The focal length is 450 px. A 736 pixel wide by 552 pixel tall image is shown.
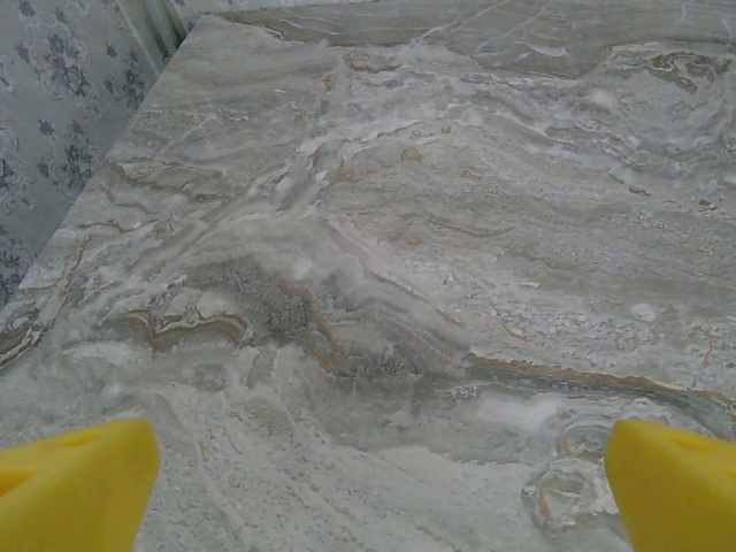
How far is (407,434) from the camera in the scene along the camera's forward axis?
0.646 ft

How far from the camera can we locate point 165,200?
305 mm

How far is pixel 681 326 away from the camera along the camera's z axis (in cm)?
20.9

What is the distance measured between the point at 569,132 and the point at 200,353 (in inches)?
10.35

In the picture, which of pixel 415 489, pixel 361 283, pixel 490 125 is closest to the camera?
pixel 415 489

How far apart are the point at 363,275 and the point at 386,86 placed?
0.178 meters

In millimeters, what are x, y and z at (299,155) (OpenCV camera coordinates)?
(-51, -84, 314)

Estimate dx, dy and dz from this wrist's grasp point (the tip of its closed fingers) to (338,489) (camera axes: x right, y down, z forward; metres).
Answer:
(-0.016, 0.054, 0.094)

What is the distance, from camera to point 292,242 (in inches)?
10.59

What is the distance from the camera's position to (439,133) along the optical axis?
0.308m

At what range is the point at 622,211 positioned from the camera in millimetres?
252

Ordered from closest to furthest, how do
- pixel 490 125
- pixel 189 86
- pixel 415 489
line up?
pixel 415 489
pixel 490 125
pixel 189 86

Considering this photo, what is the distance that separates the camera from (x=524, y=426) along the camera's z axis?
193 mm

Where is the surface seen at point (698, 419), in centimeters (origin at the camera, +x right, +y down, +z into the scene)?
(13.5, 5.9, 18.5)

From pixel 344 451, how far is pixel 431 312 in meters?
0.079

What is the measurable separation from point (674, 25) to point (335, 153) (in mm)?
286

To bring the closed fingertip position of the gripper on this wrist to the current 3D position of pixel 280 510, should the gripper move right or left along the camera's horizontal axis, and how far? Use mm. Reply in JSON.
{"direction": "left", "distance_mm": 40}

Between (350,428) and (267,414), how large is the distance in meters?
0.040

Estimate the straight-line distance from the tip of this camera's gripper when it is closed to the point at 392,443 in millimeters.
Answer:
109

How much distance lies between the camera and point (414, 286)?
24.0 centimetres

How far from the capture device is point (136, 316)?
252 millimetres

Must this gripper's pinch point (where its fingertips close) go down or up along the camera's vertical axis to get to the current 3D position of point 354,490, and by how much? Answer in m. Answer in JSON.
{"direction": "down", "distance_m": 0.054}

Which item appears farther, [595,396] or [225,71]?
[225,71]

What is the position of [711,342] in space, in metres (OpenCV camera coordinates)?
(0.154, 0.030, 0.203)

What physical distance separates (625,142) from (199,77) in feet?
1.121

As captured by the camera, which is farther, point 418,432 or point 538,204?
point 538,204

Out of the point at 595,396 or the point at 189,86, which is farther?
the point at 189,86
